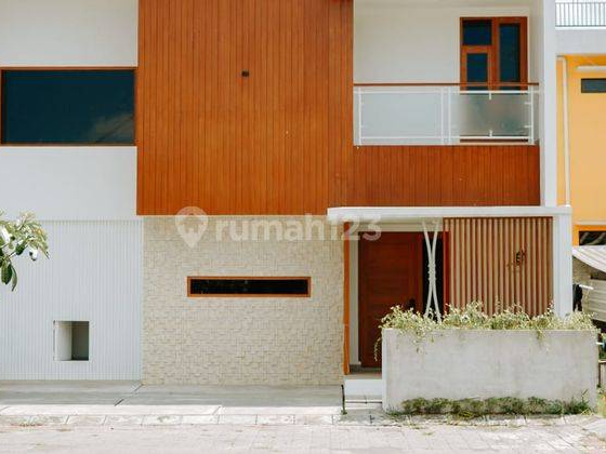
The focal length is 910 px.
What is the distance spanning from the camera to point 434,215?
1286cm

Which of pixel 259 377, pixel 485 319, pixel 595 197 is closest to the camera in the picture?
pixel 485 319

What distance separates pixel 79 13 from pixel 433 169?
250 inches

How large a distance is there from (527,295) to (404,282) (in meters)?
2.63

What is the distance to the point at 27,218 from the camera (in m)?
6.05

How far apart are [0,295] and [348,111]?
6331mm

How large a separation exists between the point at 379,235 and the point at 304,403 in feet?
12.3

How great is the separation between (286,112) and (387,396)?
15.5ft

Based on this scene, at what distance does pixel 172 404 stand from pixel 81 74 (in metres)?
5.81

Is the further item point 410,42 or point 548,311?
point 410,42

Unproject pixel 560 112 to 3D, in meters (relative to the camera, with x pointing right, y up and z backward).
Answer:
(6.11, 2.71, -21.69)

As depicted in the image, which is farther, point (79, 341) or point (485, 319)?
point (79, 341)

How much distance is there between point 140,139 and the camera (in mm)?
13928

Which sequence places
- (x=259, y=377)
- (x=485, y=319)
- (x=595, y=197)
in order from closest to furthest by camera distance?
(x=485, y=319) < (x=259, y=377) < (x=595, y=197)

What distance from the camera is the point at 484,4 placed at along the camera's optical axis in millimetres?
14750

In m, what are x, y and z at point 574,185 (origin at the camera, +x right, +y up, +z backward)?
(6.40, 0.98, -21.58)

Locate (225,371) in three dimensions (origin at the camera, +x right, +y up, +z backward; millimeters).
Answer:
(-1225, -2288, -14308)

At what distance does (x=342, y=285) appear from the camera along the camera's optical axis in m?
14.4

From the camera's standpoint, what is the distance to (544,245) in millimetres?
13179

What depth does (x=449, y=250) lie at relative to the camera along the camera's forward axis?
43.3ft

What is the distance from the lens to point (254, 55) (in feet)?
45.9

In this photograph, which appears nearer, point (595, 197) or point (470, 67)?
point (470, 67)

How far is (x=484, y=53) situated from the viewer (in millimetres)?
14986
